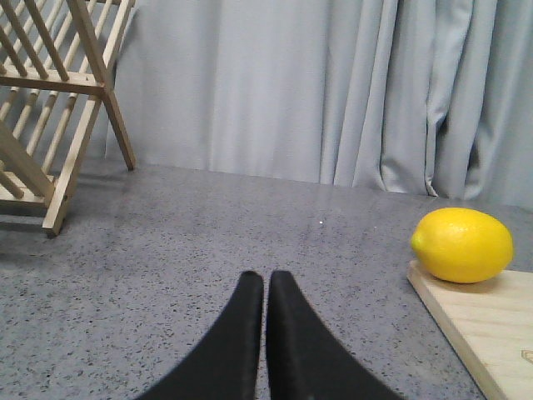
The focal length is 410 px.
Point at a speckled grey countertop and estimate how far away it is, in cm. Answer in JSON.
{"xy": [209, 251], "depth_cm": 41.1}
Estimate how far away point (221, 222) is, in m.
0.492
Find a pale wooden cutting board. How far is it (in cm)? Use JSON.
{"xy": [491, 326], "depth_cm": 30.2}
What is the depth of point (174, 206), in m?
0.527
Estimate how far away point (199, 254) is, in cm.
40.3
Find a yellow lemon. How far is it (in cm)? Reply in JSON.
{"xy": [464, 243], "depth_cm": 33.5}
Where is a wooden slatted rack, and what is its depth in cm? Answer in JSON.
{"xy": [50, 109], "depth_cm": 48.1}
